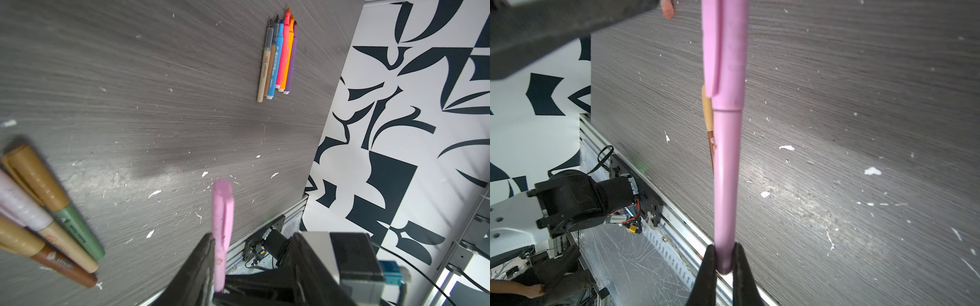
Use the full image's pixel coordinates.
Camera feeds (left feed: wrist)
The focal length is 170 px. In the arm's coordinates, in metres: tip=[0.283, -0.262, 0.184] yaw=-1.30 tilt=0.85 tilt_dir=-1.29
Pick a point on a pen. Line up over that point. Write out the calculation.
Pen: at (222, 225)
Going straight down, the gripper lands at: (220, 218)
Gap right in the image ~ 0.001 m
Gap up in the image ~ -0.007 m
Image right, in the arm's axes = (cos(yaw), sin(yaw)) = (cos(-1.30), sin(-1.30)) = (0.267, -0.964)
Image up, in the arm's axes = (-sin(yaw), cos(yaw)) = (0.964, 0.267)
Move = gap right * image right + gap up * image up = 0.001 * (0.267, -0.964) + (-0.007) * (0.964, 0.267) = (-0.006, -0.003) m
Target = tip + move = (0.283, -0.262) + (-0.006, -0.003) = (0.277, -0.265) m
Distance to move = sqrt((-0.006)**2 + (-0.003)**2) = 0.007 m
Lined up to begin with (within 0.02 m)? 0.007 < 0.02, so yes
